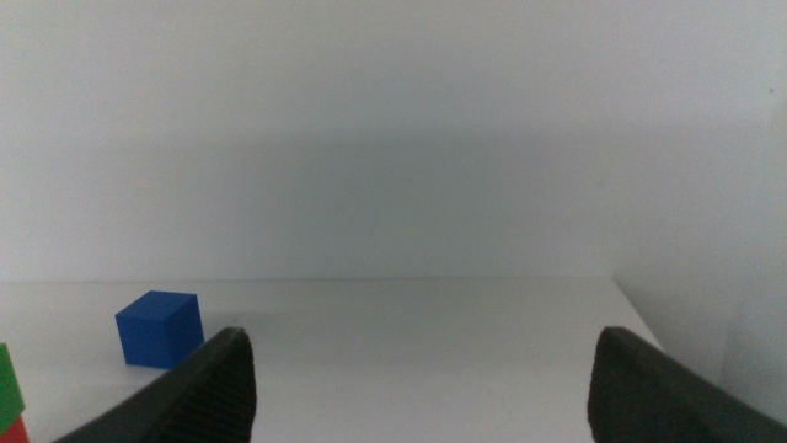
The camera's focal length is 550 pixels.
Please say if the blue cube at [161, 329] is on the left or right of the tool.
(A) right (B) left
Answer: (B) left
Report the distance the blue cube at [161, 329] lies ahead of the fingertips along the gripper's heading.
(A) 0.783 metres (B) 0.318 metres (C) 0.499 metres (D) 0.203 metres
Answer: (B) 0.318 metres
